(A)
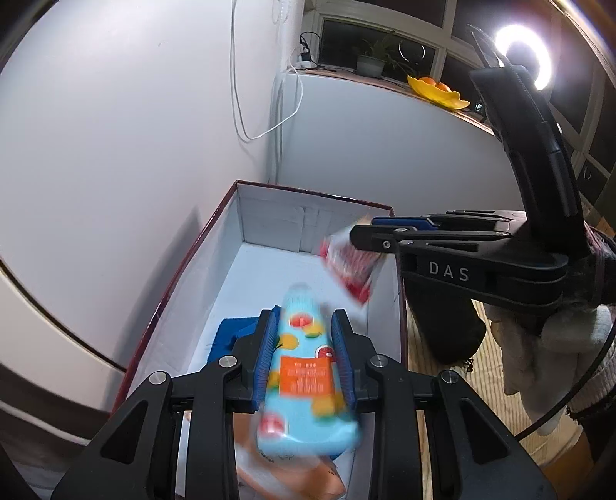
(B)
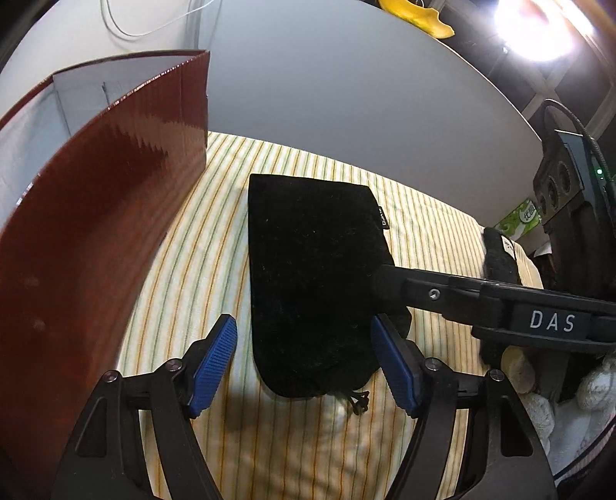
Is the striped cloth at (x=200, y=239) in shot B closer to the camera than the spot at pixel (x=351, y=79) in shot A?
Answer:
yes
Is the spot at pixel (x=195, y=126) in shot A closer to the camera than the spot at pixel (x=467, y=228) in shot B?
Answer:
yes
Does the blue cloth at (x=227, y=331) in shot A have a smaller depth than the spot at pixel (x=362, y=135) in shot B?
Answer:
yes
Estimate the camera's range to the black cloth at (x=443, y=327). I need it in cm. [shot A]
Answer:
23.9 cm
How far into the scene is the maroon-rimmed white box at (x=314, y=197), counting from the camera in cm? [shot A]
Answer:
26.1 cm
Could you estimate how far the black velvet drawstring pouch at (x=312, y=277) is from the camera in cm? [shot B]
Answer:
13.2 cm
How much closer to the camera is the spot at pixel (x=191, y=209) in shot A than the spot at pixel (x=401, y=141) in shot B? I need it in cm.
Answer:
28.2 cm
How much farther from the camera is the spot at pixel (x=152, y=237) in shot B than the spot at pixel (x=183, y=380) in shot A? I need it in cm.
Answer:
4.5 cm
